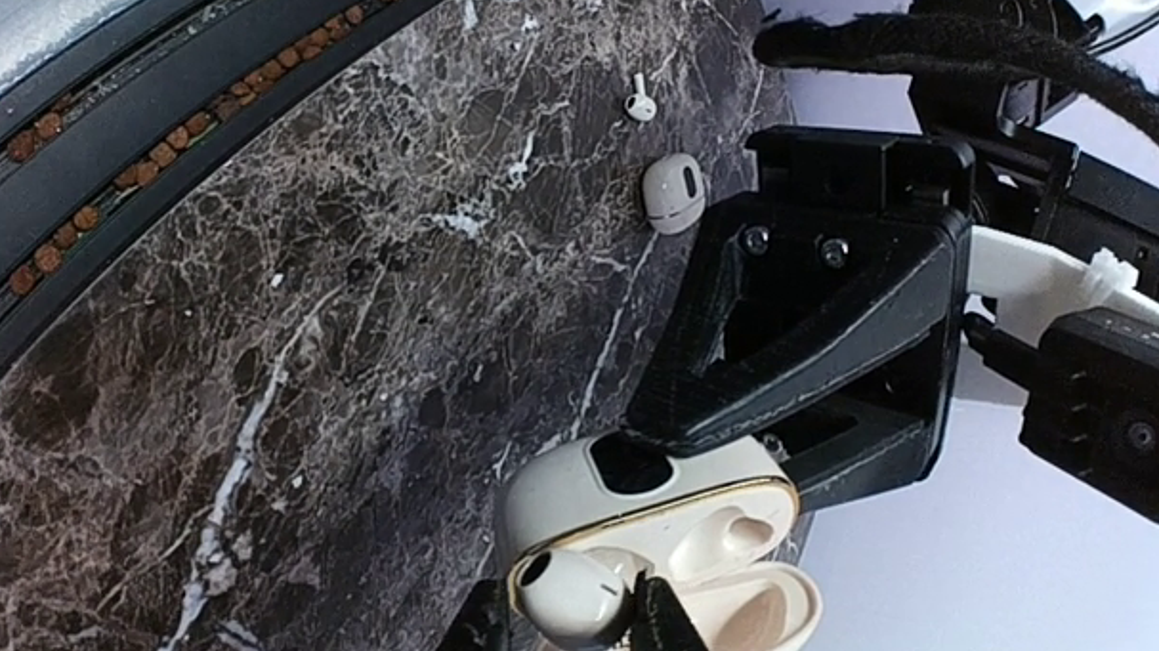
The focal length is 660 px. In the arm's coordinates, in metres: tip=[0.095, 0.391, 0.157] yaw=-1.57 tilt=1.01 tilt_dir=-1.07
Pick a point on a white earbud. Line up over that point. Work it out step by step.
White earbud: pixel (579, 606)
Spot straight below the gripper: (570, 606)
Offset right in the picture ≈ -0.002 m
Offset up in the picture ≈ 0.002 m
Picture right, in the arm's axes = (cos(yaw), sin(yaw)) = (cos(-1.57), sin(-1.57)) = (0.001, -1.000)
Picture up, in the arm's axes = (-sin(yaw), cos(yaw)) = (1.000, 0.001)
Move = offset right × picture right + offset up × picture up = -0.002 × (0.001, -1.000) + 0.002 × (1.000, 0.001) = (0.002, 0.002) m
Target = tip + move = (0.095, 0.391) + (0.002, 0.002) = (0.097, 0.393) m
Length of the move = √(0.002² + 0.002²) = 0.003 m
Lined up to begin with (within 0.02 m)? 0.003 < 0.02, so yes
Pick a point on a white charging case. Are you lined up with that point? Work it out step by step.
White charging case: pixel (703, 529)
Spot straight below the gripper: (570, 606)
Offset right in the picture ≈ 0.022 m
Offset up in the picture ≈ 0.009 m
Picture right, in the arm's axes = (cos(yaw), sin(yaw)) = (cos(-1.57), sin(-1.57)) = (0.001, -1.000)
Picture up, in the arm's axes = (-sin(yaw), cos(yaw)) = (1.000, 0.001)
Move = offset right × picture right + offset up × picture up = 0.022 × (0.001, -1.000) + 0.009 × (1.000, 0.001) = (0.009, -0.022) m
Target = tip + move = (0.095, 0.391) + (0.009, -0.022) = (0.104, 0.369) m
Length of the move = √(0.009² + (-0.022)²) = 0.024 m
Lined up (within 0.02 m)? 0.024 ≥ 0.02, so no
